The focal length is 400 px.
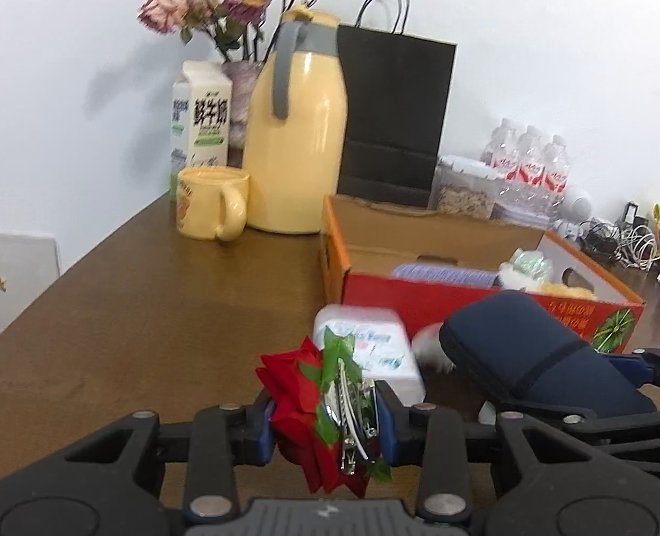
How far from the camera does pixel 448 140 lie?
745mm

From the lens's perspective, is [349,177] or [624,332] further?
[349,177]

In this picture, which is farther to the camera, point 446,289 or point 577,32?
point 577,32

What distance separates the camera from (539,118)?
0.719 meters

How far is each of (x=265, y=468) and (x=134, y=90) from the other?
77.2cm

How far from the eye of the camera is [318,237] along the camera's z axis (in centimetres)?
55.3

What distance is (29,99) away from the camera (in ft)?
2.195

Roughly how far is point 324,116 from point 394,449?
474 millimetres

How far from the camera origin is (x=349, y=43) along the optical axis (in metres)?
0.584

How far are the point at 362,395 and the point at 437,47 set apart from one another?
2.027ft

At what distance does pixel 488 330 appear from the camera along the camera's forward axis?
212 mm

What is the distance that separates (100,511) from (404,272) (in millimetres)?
323

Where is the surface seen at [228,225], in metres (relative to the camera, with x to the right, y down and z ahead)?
(-0.117, -0.050, 0.455)

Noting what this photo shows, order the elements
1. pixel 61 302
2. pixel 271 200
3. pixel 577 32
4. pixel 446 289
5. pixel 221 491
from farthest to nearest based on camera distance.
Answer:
pixel 577 32 → pixel 271 200 → pixel 61 302 → pixel 446 289 → pixel 221 491

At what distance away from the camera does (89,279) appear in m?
0.362

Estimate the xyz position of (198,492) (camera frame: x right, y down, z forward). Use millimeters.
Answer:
(-23, 40, 60)

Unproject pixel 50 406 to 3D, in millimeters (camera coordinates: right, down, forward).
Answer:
(-185, 88, 204)

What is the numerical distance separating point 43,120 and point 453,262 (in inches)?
35.39

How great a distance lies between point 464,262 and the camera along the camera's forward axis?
21.08 inches

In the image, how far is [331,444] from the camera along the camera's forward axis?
0.114 m

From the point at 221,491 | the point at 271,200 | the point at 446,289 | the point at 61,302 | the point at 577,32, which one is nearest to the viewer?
the point at 221,491

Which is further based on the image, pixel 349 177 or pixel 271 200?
pixel 349 177

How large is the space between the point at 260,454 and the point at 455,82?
777mm
